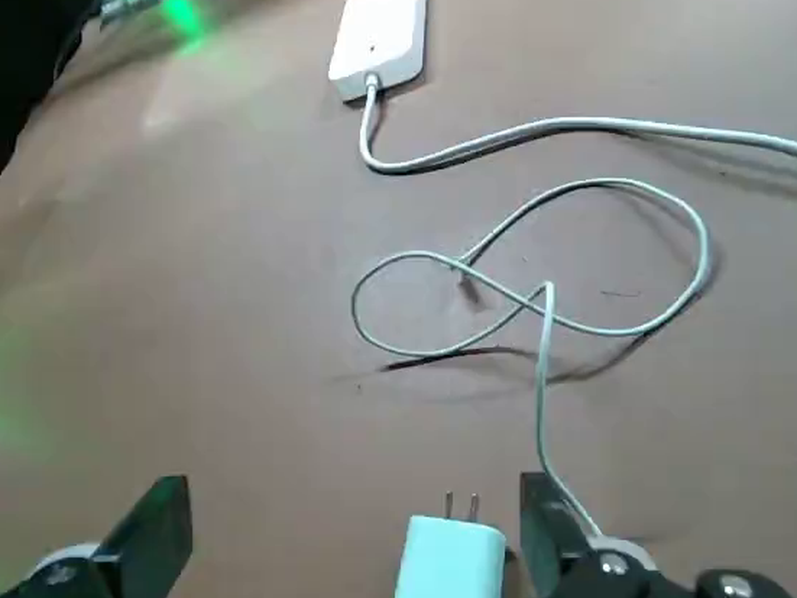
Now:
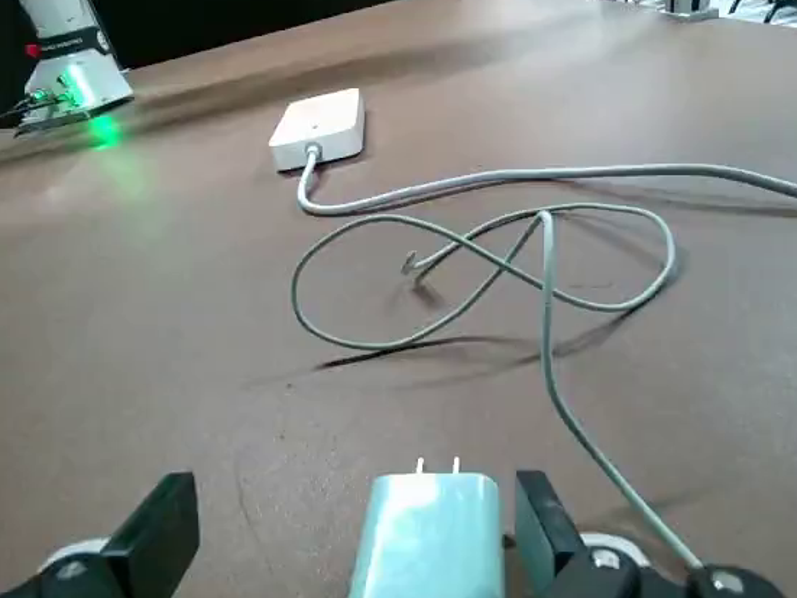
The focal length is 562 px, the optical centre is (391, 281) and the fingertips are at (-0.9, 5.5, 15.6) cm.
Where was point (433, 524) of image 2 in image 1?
[451, 566]
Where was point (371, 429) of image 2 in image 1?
[415, 444]
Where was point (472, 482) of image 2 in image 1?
[482, 535]
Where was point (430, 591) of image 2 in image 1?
out of view
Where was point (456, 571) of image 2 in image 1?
out of view
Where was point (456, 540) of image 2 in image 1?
[466, 582]
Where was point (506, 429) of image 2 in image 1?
[524, 456]
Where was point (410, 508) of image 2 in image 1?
[435, 551]
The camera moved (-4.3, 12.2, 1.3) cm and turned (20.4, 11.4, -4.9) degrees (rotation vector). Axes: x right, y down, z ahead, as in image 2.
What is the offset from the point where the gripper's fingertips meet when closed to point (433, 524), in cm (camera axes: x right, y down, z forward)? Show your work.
Match in image 1: (451, 566)
Lens distortion: small
Corrected for the turn = (451, 566) rotated by (-20.4, -11.4, 4.9) degrees = (296, 892)
Shift in y = 892 - 524 = 368 px
Pixels from centre = 892 - 281 = 611 px
Depth = (focal length * move down - pixels from centre * move ahead) / shift = (562 * 12.2 - 611 * 1.3) / 368 = (6856.4 - 794.3) / 368 = 6062.1 / 368 = 16.5 cm
Right of the camera = (x - centre x) * depth / focal length = (433 - 391) * 16.5 / 562 = 1.2 cm
Down from the camera = (y - centre y) * depth / focal length = (524 - 281) * 16.5 / 562 = 7.1 cm
Offset = (right, down, depth) - fingertips = (1.2, 7.1, 16.5) - (-0.9, 5.5, 15.6) = (2.1, 1.6, 0.9) cm
Is that point where the fingertips would close? no
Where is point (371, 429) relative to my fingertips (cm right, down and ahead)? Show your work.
Match in image 1: (415, 444)
Lens distortion: small
Corrected for the turn = (415, 444) rotated by (-20.4, -11.4, 4.9) degrees = (268, 700)
Shift in y = 700 - 429 = 271 px
Pixels from centre = 700 - 281 = 419 px
Depth = (focal length * move down - pixels from centre * move ahead) / shift = (562 * 12.2 - 419 * 1.3) / 271 = (6856.4 - 544.7) / 271 = 6311.7 / 271 = 23.3 cm
Right of the camera = (x - centre x) * depth / focal length = (371 - 391) * 23.3 / 562 = -0.8 cm
Down from the camera = (y - centre y) * depth / focal length = (429 - 281) * 23.3 / 562 = 6.1 cm
Offset = (right, down, depth) - fingertips = (-0.8, 6.1, 23.3) - (-0.9, 5.5, 15.6) = (0.1, 0.6, 7.7) cm
Is that point where the fingertips would close? no
